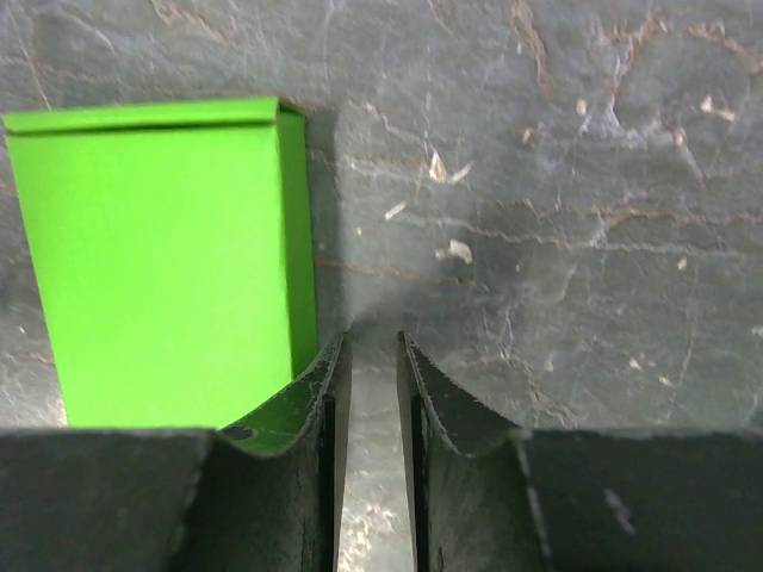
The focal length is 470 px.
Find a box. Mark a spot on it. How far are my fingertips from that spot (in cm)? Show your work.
Where the fingertips would meet: at (372, 343), depth ≈ 14.9 cm
Box: at (165, 211), depth ≈ 12.7 cm
Ahead = object depth - fingertip depth = 12.7 - 14.9 = -2.2 cm
Right of the fingertips ≈ -5.6 cm
Down from the fingertips ≈ -3.9 cm
Straight-line distance = sqrt(ahead^2 + right^2 + down^2) = sqrt((-2.2)^2 + (-5.6)^2 + (-3.9)^2) = 7.2 cm
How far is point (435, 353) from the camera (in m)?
0.152
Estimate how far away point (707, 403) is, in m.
0.142
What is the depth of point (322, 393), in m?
0.096
